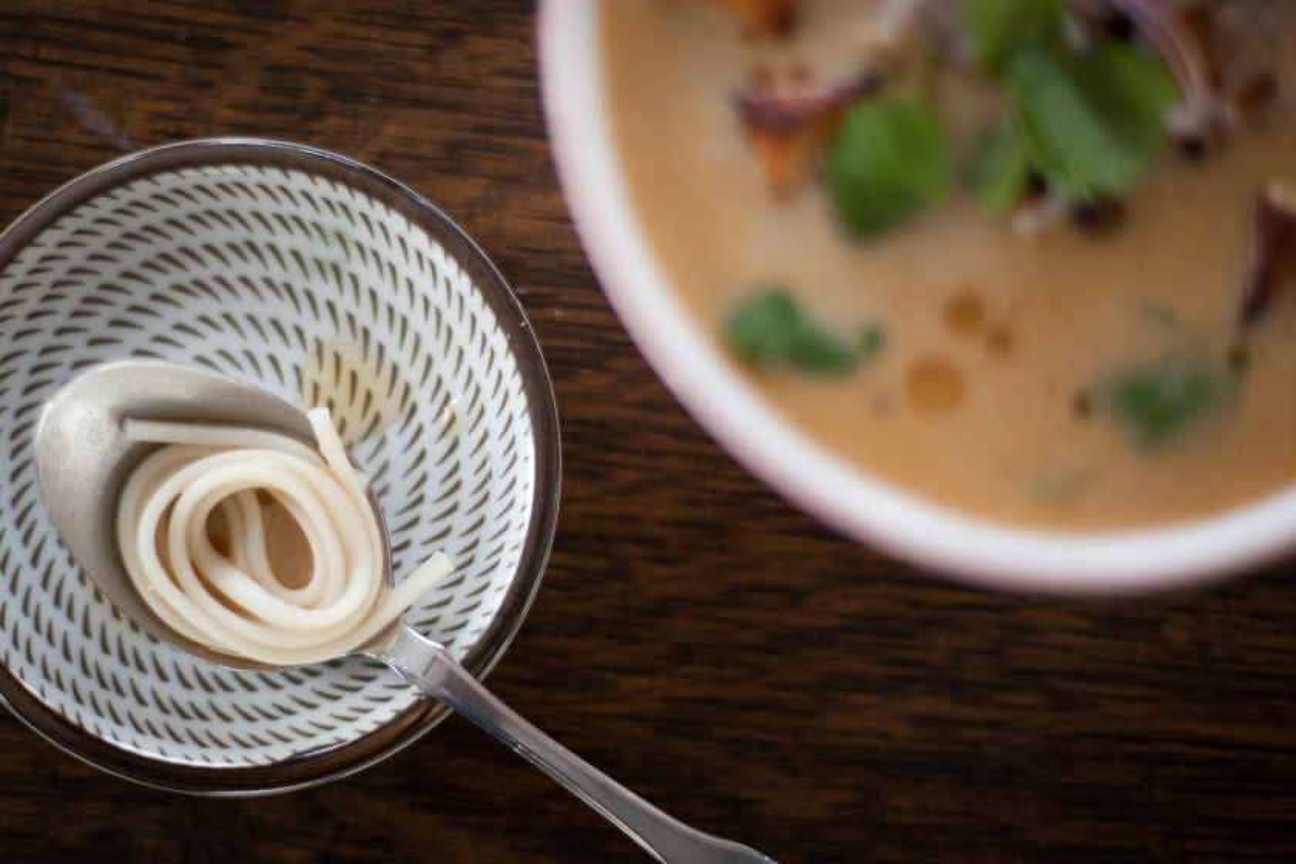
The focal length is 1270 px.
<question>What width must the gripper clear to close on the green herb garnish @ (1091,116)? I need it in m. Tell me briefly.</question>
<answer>To grasp the green herb garnish @ (1091,116), the gripper must open about 0.023 m.</answer>
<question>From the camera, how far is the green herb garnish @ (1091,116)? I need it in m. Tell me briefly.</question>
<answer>The depth of the green herb garnish @ (1091,116) is 0.186 m.</answer>
